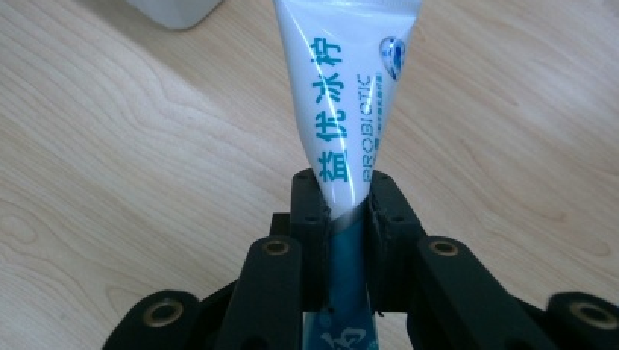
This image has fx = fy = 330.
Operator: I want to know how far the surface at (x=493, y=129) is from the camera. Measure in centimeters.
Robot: about 25.6 cm
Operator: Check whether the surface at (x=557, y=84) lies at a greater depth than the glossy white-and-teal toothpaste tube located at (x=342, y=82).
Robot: yes
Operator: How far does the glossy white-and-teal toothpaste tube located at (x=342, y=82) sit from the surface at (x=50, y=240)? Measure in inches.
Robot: about 8.3 in
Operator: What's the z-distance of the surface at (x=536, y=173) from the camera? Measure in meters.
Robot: about 0.253 m
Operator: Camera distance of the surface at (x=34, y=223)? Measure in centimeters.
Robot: about 19.9 cm
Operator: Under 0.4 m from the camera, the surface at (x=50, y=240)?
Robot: yes
